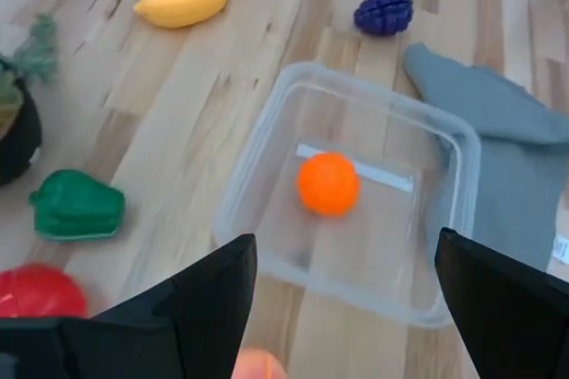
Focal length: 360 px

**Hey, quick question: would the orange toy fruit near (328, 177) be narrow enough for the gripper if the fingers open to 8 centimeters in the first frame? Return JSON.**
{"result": true}

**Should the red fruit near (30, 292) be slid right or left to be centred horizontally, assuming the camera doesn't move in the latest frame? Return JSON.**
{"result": "right"}

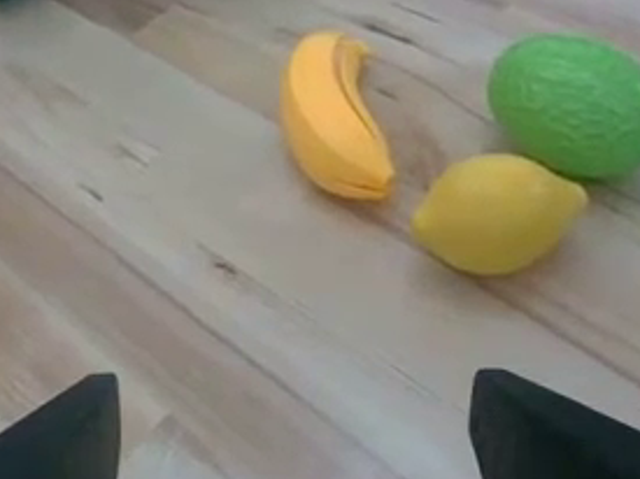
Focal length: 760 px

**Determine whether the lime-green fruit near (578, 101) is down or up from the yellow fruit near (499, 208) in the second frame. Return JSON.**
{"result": "up"}

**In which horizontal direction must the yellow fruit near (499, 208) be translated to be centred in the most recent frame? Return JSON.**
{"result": "left"}

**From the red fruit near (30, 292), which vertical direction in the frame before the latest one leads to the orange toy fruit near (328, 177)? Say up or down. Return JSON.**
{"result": "up"}

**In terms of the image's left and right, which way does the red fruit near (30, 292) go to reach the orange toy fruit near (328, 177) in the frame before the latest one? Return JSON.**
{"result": "right"}

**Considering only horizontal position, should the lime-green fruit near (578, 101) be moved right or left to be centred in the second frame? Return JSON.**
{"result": "left"}

